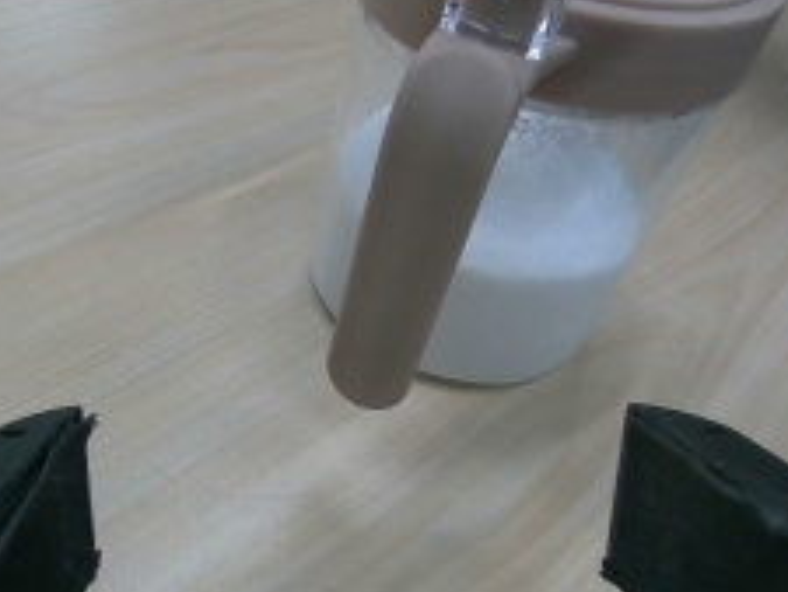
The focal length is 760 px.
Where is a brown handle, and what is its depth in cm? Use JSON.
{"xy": [467, 82], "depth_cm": 11.3}
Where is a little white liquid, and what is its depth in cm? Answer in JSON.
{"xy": [555, 232], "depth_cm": 15.9}
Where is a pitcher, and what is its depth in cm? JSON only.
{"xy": [450, 222], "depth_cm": 12.5}
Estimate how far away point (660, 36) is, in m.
0.122
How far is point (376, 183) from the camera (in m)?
0.128
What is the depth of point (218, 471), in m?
0.168
